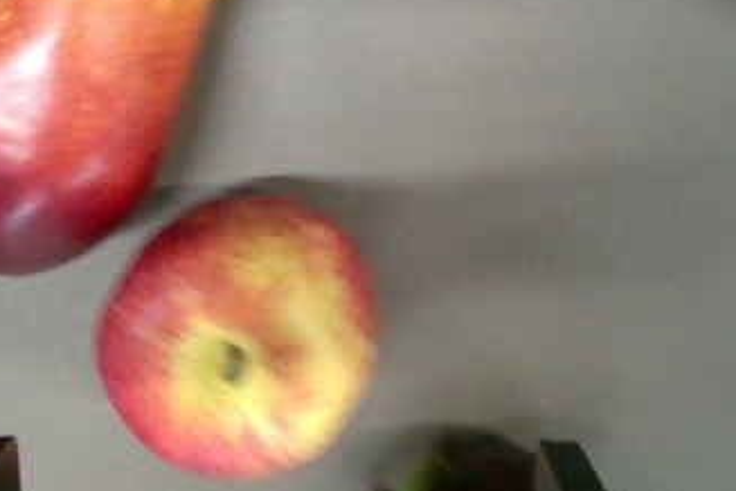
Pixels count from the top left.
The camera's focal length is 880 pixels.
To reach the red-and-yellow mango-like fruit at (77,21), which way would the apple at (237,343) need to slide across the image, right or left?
left

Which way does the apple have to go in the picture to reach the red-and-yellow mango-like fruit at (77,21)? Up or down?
up

